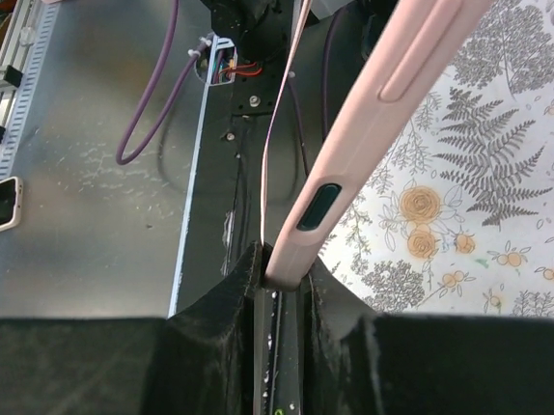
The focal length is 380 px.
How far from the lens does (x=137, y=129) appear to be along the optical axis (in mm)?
531

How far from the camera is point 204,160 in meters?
0.484

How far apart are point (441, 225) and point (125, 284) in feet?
1.225

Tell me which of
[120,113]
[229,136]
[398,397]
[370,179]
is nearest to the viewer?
[398,397]

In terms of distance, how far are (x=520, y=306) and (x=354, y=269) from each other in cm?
15.2

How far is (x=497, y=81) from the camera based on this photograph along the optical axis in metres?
0.394

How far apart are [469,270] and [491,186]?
8.7cm

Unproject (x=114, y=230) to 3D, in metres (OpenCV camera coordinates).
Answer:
(-0.214, 0.030, 0.501)

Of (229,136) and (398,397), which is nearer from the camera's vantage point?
(398,397)

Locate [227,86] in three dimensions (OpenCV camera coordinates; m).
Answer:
(-0.067, -0.163, 0.507)

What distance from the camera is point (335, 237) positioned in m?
0.405

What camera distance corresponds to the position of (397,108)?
6.6cm

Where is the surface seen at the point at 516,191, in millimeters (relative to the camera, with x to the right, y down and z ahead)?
(232, -15, 359)

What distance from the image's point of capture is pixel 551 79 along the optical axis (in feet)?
1.235

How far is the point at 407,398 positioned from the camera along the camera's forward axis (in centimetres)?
3.0

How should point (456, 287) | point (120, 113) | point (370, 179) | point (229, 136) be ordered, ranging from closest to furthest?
1. point (456, 287)
2. point (370, 179)
3. point (229, 136)
4. point (120, 113)

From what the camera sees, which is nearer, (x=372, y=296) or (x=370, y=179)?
(x=372, y=296)

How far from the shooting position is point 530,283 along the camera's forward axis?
0.335m

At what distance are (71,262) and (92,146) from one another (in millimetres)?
171

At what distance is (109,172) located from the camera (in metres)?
0.532

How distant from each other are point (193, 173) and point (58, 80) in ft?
1.115

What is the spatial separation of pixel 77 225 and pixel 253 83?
1.013ft

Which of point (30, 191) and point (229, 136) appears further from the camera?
point (30, 191)
